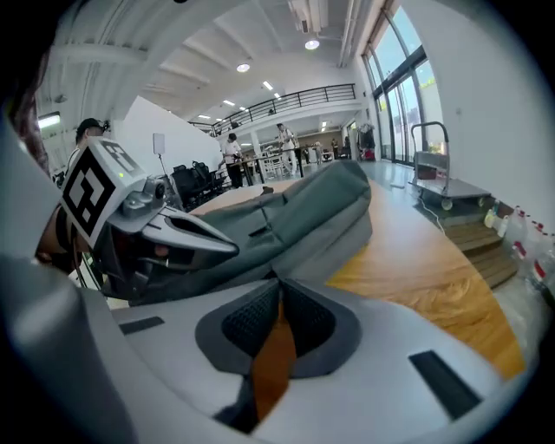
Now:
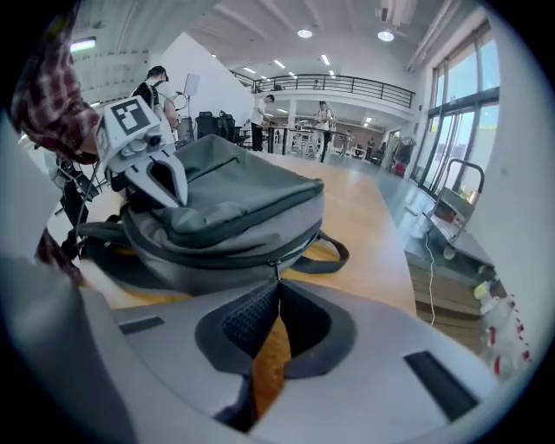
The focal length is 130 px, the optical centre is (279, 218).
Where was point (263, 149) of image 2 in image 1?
[243, 184]
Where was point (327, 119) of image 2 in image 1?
[289, 137]
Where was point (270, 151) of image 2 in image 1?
[251, 183]
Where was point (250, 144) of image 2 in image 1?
[229, 183]
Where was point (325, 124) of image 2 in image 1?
[289, 143]
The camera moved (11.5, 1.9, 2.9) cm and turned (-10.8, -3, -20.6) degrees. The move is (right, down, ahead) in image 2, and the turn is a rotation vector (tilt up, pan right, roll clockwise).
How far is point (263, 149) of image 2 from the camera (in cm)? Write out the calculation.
In image 1: (243, 184)
Lens distortion: small
With the camera's turn undone = (243, 184) rotated by (10.8, 3, 20.6) degrees = (267, 147)
Shift in x = 267 - 263 = 4 px, too small to triangulate
Estimated depth ~ 378.4 cm
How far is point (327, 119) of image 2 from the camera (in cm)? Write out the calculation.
In image 1: (289, 137)
Lens distortion: too large to triangulate
Estimated depth ~ 317.4 cm
